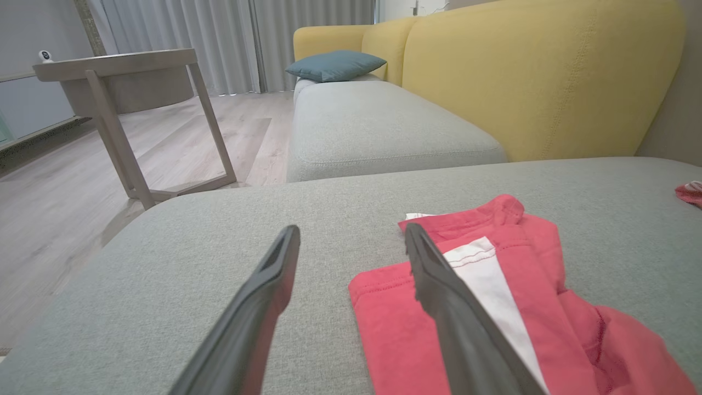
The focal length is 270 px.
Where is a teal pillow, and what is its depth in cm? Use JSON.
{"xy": [335, 66], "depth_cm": 156.4}
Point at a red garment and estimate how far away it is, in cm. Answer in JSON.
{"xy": [595, 353], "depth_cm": 15.5}
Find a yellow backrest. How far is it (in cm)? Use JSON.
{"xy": [549, 69], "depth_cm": 57.9}
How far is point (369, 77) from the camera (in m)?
1.740
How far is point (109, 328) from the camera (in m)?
0.227
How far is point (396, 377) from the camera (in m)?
0.172
